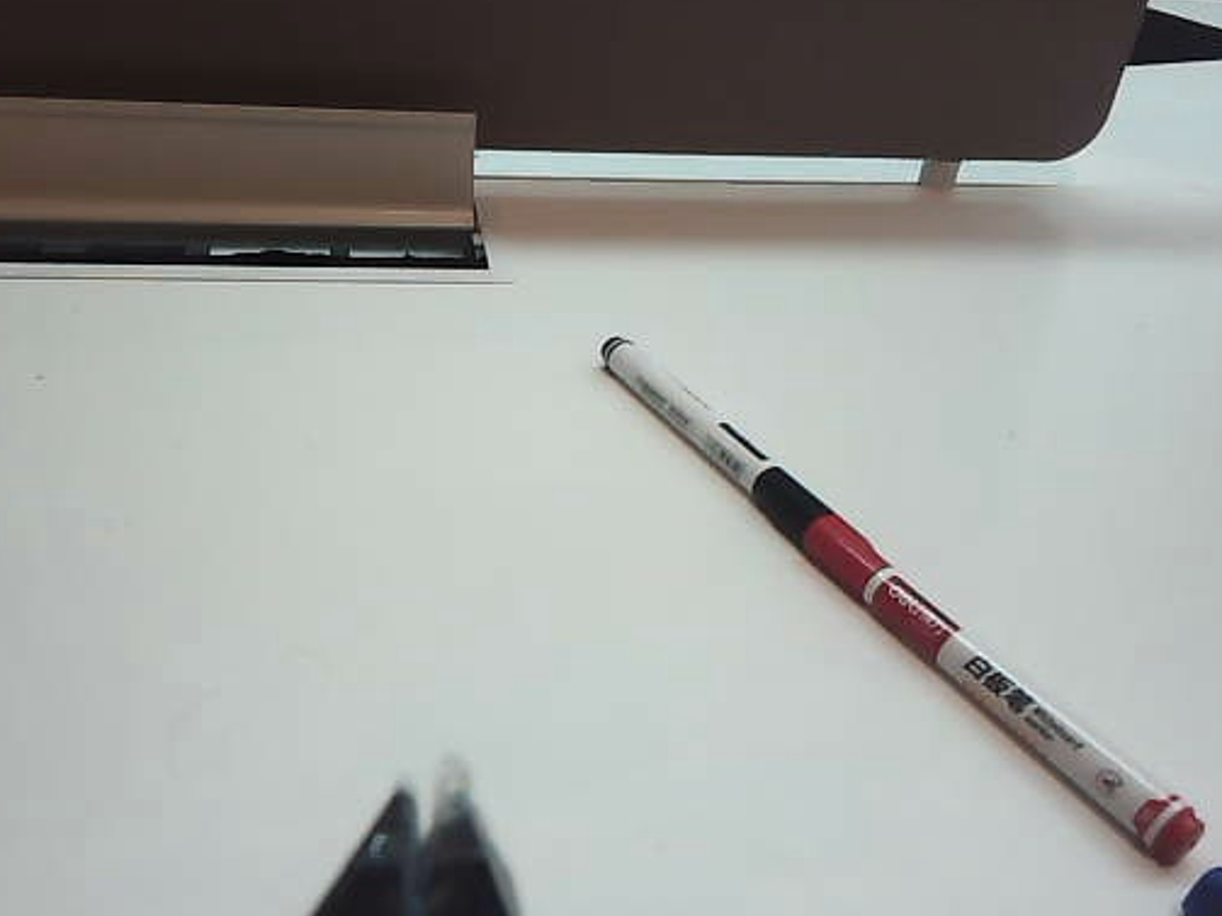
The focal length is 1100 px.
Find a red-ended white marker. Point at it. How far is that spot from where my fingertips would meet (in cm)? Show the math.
Where the fingertips would meet: pixel (425, 836), depth ≈ 9.5 cm
Red-ended white marker: pixel (1152, 815), depth ≈ 29.3 cm
Forward = object depth − fingertip depth = 29.3 − 9.5 = 19.8 cm
Right of the fingertips ≈ 17.3 cm
Down from the fingertips ≈ 7.3 cm
Straight-line distance = √(forward² + right² + down²) = √(19.8² + 17.3² + 7.3²) = 27.3 cm
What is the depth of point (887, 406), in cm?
49.1
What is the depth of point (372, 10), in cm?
62.7
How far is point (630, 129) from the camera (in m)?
0.688
